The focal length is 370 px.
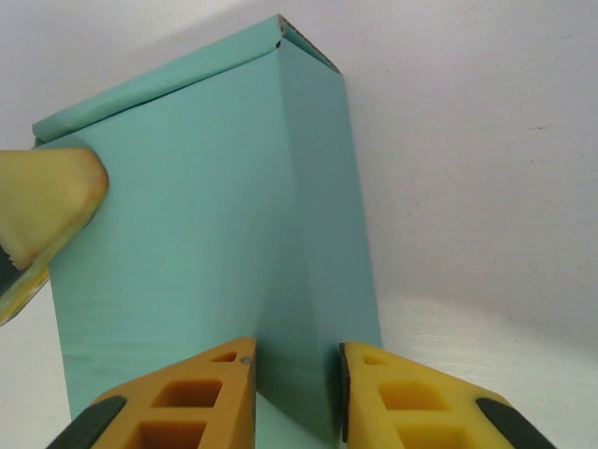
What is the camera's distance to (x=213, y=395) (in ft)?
0.234

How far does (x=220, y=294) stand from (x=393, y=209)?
0.186 feet

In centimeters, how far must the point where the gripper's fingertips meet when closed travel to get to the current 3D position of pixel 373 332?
2.7

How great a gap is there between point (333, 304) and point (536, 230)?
0.057 m

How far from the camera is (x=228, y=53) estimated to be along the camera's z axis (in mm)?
91

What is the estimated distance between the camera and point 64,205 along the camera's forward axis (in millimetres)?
112

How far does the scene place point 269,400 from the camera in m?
0.088

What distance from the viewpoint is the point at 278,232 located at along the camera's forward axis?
0.286 ft

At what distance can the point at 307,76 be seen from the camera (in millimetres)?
96

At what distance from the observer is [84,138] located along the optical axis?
0.122 meters

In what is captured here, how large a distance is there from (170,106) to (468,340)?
107 mm

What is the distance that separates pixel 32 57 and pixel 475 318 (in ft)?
0.788

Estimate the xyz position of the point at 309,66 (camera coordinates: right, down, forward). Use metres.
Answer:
(0.002, -0.042, 0.097)

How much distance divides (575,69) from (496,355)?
77 millimetres

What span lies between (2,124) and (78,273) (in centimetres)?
14.8

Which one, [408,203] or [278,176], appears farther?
[408,203]

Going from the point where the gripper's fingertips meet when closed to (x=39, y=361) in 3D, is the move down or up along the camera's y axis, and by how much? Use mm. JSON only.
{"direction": "down", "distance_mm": 44}

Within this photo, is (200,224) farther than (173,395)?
Yes

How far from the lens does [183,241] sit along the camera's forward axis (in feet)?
0.332

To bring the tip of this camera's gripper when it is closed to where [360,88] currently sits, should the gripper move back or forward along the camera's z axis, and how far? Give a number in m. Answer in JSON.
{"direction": "forward", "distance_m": 0.020}

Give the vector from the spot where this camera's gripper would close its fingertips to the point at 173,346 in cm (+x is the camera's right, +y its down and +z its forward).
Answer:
(-3.8, 0.0, 1.3)

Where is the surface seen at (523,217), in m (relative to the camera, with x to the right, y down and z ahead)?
(0.059, -0.002, 0.096)

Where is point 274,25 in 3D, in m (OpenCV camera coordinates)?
(-0.006, -0.047, 0.086)

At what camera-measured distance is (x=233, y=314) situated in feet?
0.309

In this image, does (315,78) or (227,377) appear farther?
(315,78)
